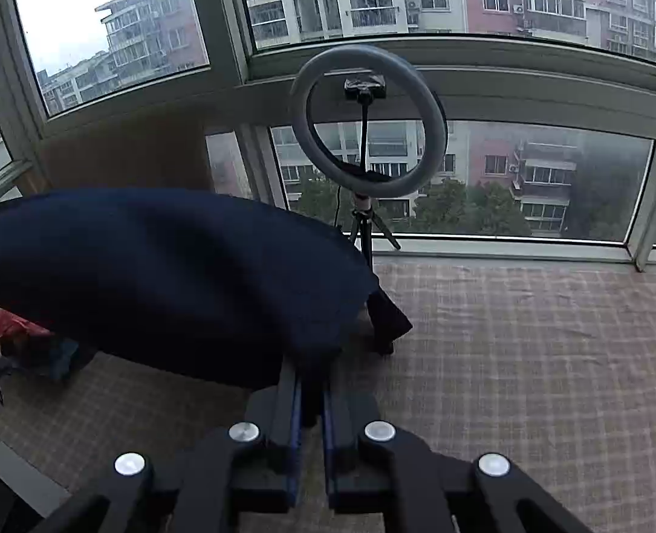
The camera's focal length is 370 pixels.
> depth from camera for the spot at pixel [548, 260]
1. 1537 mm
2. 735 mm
2
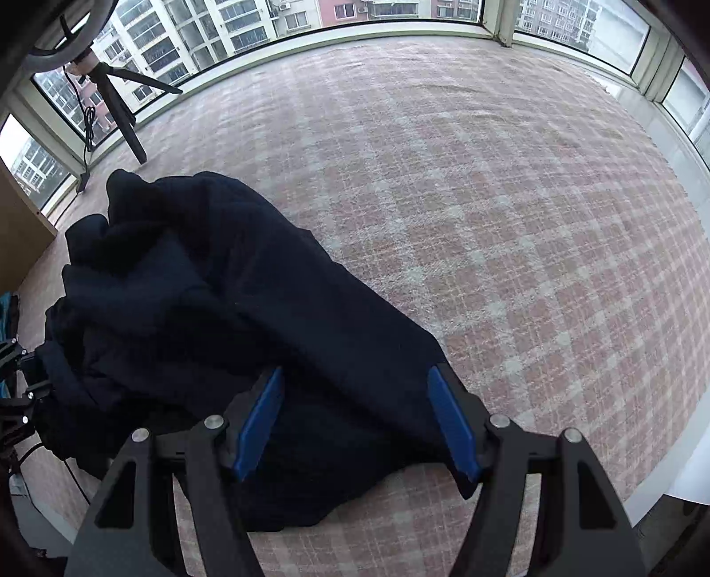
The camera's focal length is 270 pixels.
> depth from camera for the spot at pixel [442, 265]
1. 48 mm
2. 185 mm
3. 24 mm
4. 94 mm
2
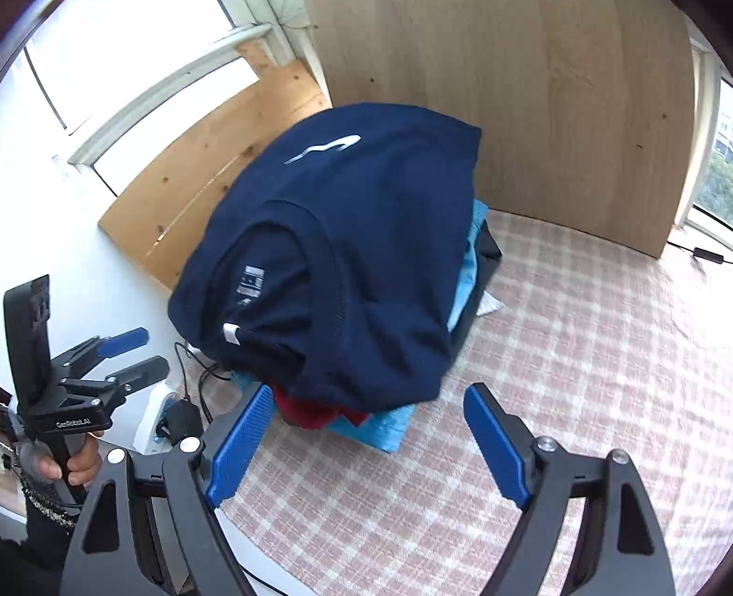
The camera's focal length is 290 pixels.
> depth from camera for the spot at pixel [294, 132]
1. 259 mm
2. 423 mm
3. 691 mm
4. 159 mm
1
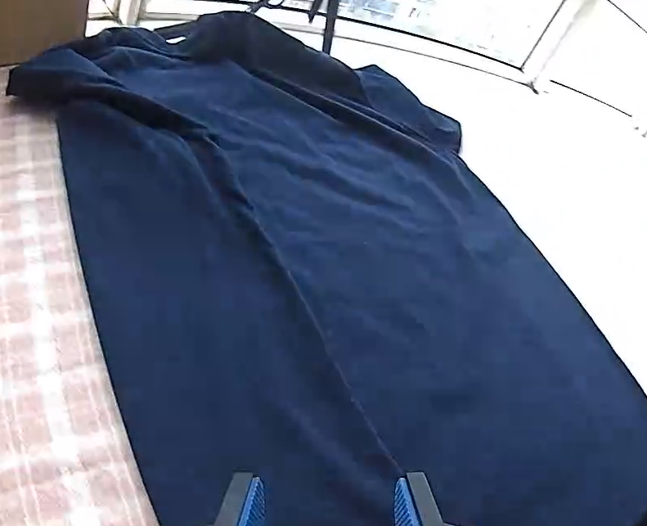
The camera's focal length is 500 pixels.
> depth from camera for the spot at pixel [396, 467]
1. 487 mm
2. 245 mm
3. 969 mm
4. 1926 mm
2
